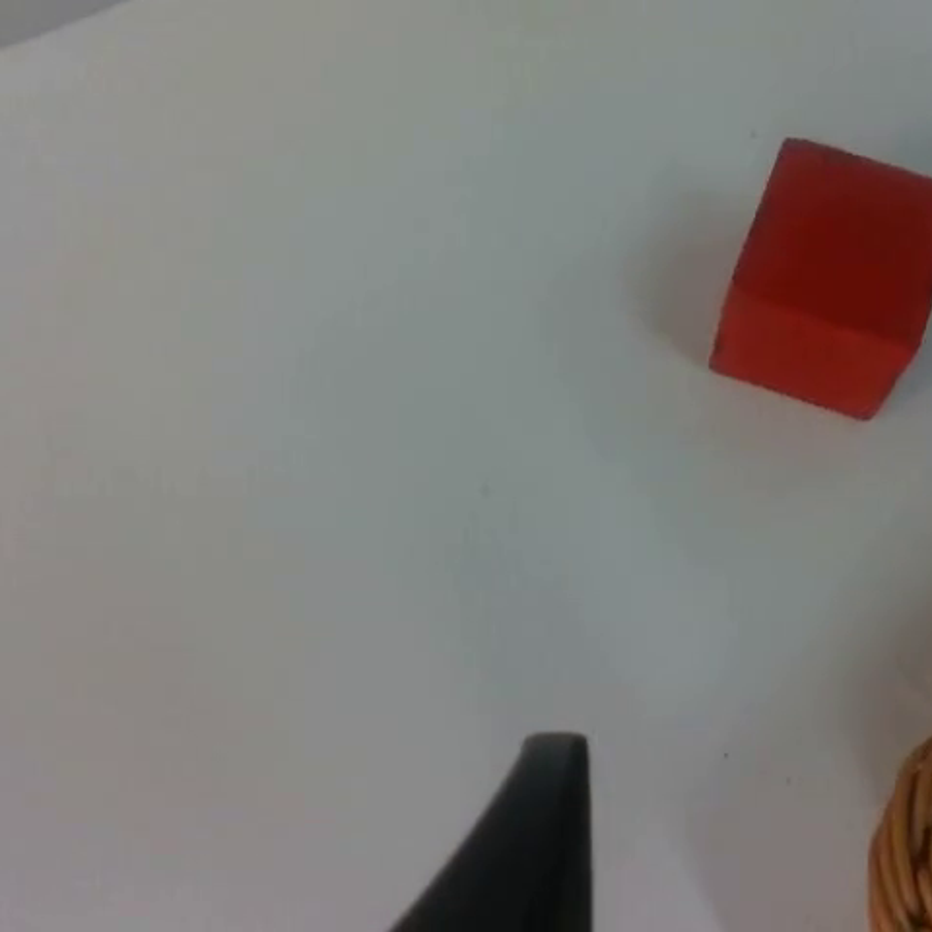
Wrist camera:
[request] How wide is the red cube where the fingers would close on it?
a: 7.7 cm b: 4.8 cm c: 3.1 cm
[reply] b
[request] Give me the range from the camera to the red cube.
a: 29.6 cm b: 230.0 cm c: 58.7 cm d: 116.2 cm
[reply] a
